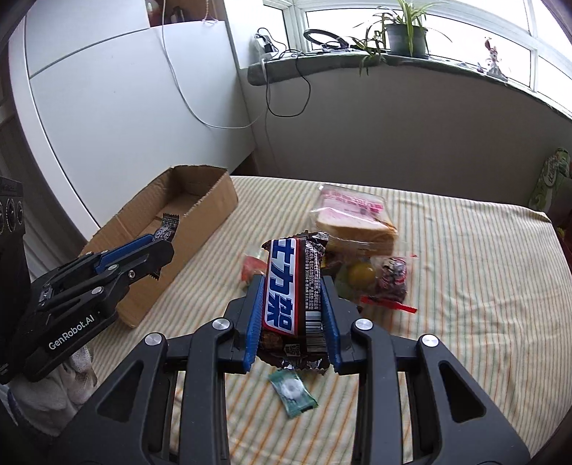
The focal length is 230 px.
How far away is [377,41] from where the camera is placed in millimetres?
385

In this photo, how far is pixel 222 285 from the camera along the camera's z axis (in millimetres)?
254

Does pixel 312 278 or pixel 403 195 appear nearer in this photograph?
pixel 312 278

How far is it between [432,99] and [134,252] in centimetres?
72.1

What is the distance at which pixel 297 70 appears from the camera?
0.555 meters

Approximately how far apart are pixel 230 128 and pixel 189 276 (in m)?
0.503

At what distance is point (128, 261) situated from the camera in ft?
0.383

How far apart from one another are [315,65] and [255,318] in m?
0.689

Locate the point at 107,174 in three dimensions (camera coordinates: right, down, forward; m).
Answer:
(-0.354, -0.110, 0.331)

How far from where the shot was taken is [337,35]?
0.798 meters

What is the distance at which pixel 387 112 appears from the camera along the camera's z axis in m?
0.540

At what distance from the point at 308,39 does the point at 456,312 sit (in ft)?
4.660

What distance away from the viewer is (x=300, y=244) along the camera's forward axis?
0.125 metres

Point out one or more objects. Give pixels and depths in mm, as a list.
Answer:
- green candy (293, 392): 155 mm

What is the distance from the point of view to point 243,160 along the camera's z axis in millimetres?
833

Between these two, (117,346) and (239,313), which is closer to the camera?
(239,313)

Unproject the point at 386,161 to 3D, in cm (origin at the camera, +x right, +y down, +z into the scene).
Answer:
(32.4, -22.7, 65.1)

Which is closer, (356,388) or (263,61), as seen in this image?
(356,388)
